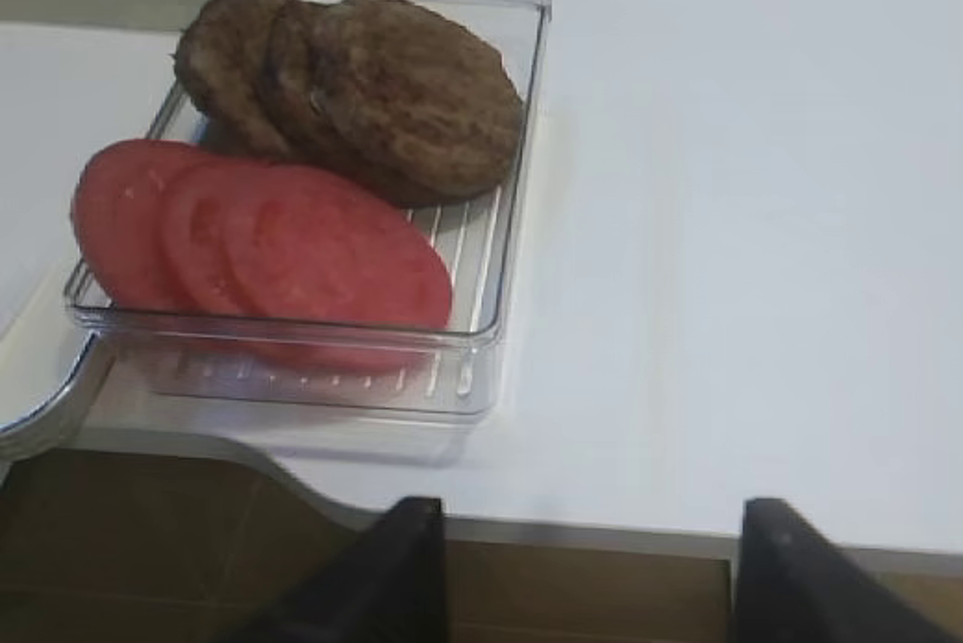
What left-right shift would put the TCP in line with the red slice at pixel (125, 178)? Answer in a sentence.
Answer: In the left-right direction, the red slice at pixel (125, 178) is displaced from the claw by 14.9 cm to the left.
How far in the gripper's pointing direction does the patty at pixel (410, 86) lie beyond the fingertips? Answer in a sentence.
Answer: For the fingertips to be even with the patty at pixel (410, 86), the arm must advance 26.9 cm.
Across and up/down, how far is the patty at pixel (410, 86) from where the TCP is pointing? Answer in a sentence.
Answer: For the TCP to aim directly at the patty at pixel (410, 86), the required in-plane correction is 7.1 cm to the left and 4.3 cm up.
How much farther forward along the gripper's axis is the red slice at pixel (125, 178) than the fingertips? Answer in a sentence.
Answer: Ignoring sideways offset, the red slice at pixel (125, 178) is ahead of the fingertips along the approach axis by 19.1 cm.
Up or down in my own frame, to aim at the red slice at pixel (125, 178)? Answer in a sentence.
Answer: Judging by the wrist camera, the tool tip reaches alignment with the red slice at pixel (125, 178) by moving up.
